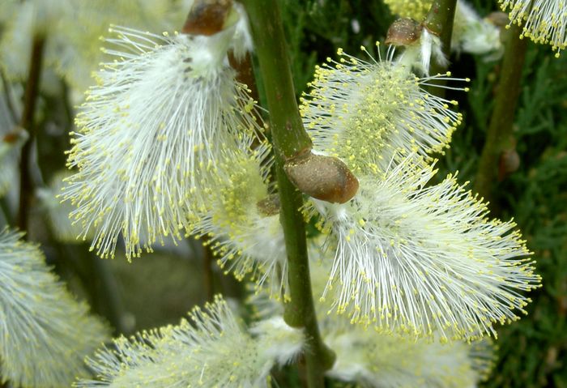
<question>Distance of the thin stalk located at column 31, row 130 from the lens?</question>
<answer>roughly 19.5 cm</answer>
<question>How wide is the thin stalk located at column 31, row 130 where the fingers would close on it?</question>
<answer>roughly 0.3 cm</answer>
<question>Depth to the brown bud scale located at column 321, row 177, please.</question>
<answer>roughly 12.3 cm</answer>
